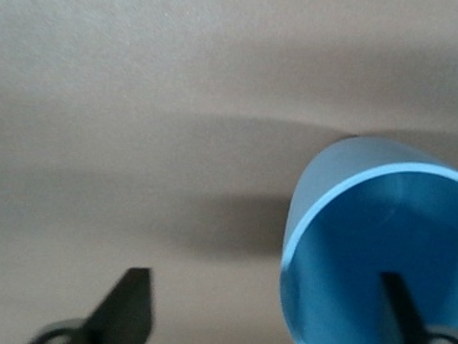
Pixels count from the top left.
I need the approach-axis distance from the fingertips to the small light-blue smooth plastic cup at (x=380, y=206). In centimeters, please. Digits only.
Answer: 9.3
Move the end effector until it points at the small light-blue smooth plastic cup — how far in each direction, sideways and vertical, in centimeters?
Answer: 5.6 to the right, 1.1 up
